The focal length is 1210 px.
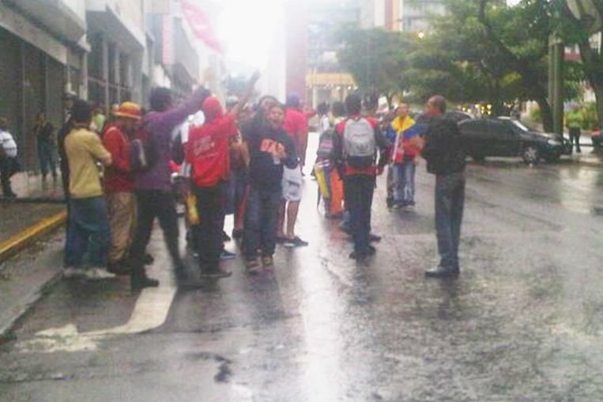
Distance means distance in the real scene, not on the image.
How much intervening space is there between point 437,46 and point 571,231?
4307 centimetres

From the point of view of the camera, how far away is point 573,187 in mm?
24444

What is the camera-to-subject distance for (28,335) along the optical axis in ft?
29.3

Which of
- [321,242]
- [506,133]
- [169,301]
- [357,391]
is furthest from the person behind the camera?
[506,133]

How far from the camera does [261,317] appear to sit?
948 cm

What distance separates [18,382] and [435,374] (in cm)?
254

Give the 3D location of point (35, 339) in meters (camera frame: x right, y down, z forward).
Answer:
(-1.93, 1.00, 8.80)

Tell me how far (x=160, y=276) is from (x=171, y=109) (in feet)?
5.48

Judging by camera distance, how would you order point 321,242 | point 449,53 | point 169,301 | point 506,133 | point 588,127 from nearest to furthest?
1. point 169,301
2. point 321,242
3. point 506,133
4. point 449,53
5. point 588,127

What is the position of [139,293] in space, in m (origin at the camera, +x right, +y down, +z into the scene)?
(-1.45, 0.82, 10.82)

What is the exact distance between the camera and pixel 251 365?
25.3 ft

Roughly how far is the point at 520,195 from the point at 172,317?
13.4 m

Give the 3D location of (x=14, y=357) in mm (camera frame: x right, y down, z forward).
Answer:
(-1931, 1050, 8163)

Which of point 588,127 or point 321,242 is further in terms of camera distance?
point 588,127

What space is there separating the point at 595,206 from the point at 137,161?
1033cm

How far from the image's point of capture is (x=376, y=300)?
10251 mm

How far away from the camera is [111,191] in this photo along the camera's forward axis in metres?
11.7

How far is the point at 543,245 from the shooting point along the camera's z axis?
13911 millimetres

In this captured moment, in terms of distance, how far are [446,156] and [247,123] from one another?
2056 millimetres

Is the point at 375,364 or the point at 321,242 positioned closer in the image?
the point at 375,364

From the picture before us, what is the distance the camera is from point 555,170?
32.5m

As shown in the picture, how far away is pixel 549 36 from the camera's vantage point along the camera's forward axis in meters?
41.4

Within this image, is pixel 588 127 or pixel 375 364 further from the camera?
pixel 588 127
